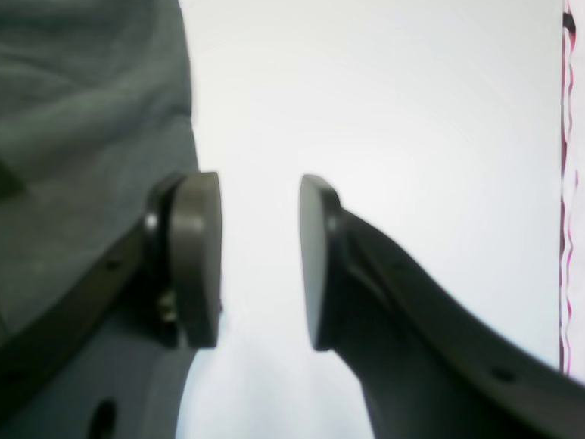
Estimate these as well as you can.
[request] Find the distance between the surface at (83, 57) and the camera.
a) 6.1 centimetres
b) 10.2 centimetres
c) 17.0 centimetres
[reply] c
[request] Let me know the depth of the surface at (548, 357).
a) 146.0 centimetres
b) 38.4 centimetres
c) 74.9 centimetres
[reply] b
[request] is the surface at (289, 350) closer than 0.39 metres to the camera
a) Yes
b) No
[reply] a
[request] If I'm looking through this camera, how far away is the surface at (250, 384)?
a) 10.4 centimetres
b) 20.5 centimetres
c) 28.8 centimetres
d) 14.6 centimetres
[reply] b
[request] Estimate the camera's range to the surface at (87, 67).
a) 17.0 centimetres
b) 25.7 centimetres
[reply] a
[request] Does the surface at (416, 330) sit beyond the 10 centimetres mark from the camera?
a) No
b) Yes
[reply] a
